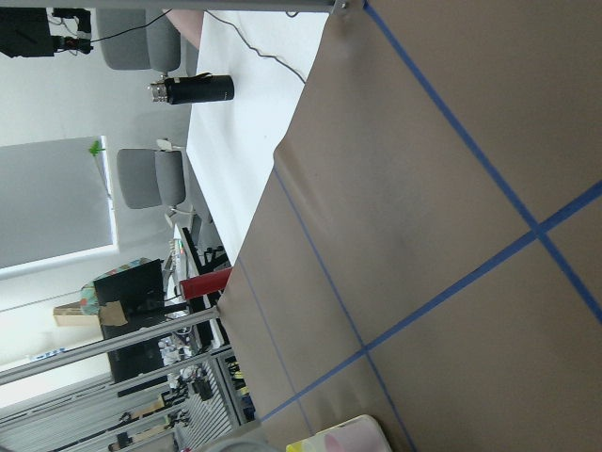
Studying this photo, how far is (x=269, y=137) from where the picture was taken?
111.2 centimetres

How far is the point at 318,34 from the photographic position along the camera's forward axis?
0.834 m

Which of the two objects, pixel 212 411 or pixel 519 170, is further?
pixel 212 411

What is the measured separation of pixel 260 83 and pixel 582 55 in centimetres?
84.1

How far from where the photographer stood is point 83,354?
1.310 metres

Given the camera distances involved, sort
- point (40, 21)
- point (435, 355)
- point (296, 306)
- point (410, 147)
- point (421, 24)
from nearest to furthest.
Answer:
1. point (421, 24)
2. point (410, 147)
3. point (435, 355)
4. point (296, 306)
5. point (40, 21)

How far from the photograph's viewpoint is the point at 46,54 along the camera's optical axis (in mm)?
1119

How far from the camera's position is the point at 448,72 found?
1.515 ft

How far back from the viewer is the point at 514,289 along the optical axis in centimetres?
44.9

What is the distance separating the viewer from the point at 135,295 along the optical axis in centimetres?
219.5

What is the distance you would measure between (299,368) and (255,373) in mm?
357

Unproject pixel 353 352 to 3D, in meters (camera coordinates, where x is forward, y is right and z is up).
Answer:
(0.767, 0.090, -0.226)

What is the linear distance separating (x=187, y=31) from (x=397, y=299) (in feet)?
3.958

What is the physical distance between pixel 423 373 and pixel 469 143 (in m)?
0.329

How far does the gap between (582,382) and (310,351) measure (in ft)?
1.916

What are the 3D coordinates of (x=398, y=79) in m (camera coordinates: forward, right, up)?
(0.529, 0.117, 0.176)

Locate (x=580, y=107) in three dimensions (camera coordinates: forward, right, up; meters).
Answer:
(0.356, 0.229, 0.096)

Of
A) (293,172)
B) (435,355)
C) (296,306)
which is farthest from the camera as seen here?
(296,306)

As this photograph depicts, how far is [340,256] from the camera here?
2.408 ft

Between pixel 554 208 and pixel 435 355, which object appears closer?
pixel 554 208

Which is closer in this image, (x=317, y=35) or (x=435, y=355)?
(x=435, y=355)

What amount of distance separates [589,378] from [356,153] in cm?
38.8

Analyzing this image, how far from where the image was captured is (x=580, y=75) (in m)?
0.351
